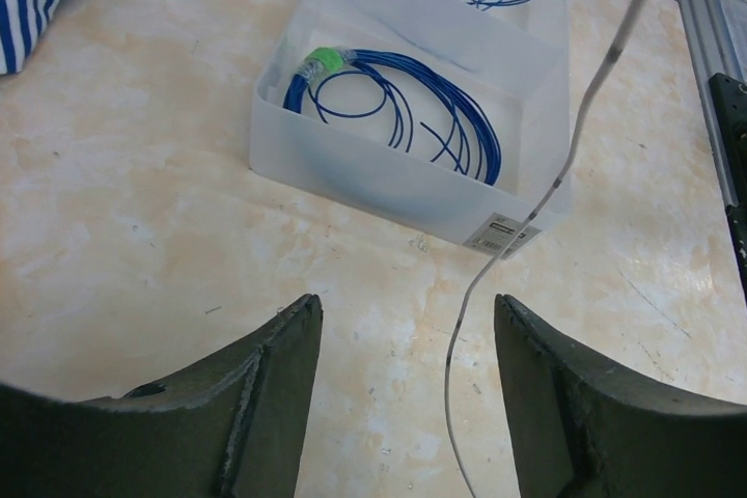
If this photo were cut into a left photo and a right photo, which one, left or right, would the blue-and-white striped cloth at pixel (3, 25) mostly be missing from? right
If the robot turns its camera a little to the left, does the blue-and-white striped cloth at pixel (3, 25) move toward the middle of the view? yes
